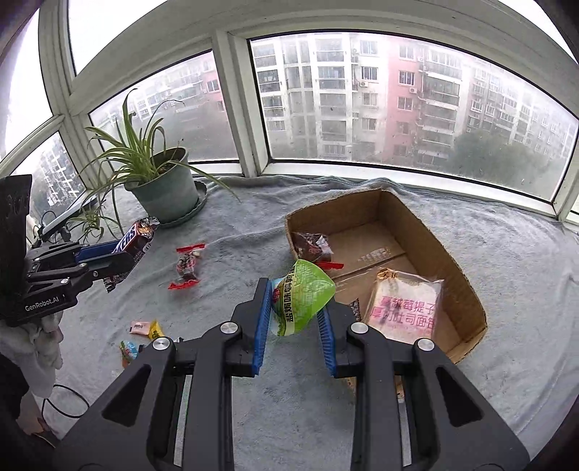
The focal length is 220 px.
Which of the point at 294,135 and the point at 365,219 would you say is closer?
the point at 365,219

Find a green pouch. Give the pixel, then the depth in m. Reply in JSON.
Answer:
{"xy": [300, 292], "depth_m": 0.097}

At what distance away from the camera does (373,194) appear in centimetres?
31.9

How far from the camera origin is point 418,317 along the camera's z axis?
190 millimetres

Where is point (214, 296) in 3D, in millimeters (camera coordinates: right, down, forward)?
(-106, 94, 290)

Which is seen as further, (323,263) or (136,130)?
(136,130)

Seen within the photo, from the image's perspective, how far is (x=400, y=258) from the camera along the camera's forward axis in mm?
293

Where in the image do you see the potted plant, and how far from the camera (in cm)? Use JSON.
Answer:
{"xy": [162, 188], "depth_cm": 35.0}

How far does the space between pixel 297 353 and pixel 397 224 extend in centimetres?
22.7

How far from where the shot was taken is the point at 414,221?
0.886ft

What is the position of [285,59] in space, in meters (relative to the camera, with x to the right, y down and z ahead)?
(-0.009, -0.309, 0.320)

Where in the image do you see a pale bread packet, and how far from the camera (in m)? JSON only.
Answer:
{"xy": [402, 308], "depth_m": 0.204}

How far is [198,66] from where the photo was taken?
1.143ft

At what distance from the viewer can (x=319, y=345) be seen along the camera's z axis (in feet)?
0.754

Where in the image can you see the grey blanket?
[506,271]

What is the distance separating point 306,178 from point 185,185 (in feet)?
0.804

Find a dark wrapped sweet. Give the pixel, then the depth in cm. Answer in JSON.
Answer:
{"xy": [311, 247], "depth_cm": 28.6}

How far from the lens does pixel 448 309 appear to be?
21.5 cm

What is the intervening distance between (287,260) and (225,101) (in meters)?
0.304

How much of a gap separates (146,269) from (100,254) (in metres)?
0.201

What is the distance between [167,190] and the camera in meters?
0.358

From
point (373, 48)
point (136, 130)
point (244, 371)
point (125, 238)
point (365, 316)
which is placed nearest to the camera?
point (244, 371)

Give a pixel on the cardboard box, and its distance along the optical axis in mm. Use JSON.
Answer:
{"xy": [448, 253], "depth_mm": 217}
